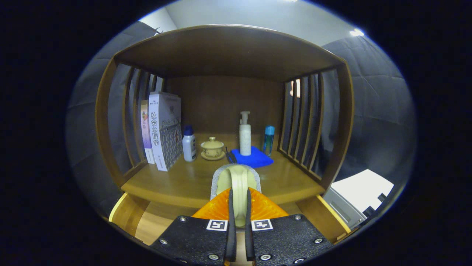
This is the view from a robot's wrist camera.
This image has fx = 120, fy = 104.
Thinking about the pump bottle seen at (x=245, y=135), would the countertop stand books need to go farther away from the camera or closer to the camera to end up in the same spot? farther
In terms of width, is the lidded teacup smaller than 6 centimetres? No
in this photo, which way does the countertop stand books have to slide to end up at the pump bottle seen at (x=245, y=135): right or left? right
left or right: which way does the small blue bottle seen at (x=269, y=139) go to reach the countertop stand books? left
